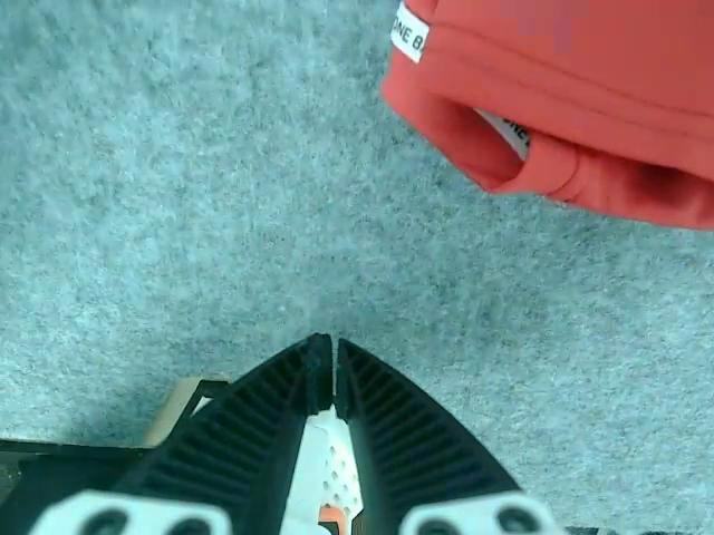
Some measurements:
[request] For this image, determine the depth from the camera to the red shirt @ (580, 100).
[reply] 13.1 cm
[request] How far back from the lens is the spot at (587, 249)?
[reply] 20.1 cm
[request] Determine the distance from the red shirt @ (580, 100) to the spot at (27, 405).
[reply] 28.8 cm
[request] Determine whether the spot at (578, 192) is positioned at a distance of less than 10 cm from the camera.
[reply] nope
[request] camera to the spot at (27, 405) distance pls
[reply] 26.4 cm
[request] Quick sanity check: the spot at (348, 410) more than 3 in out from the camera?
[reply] yep
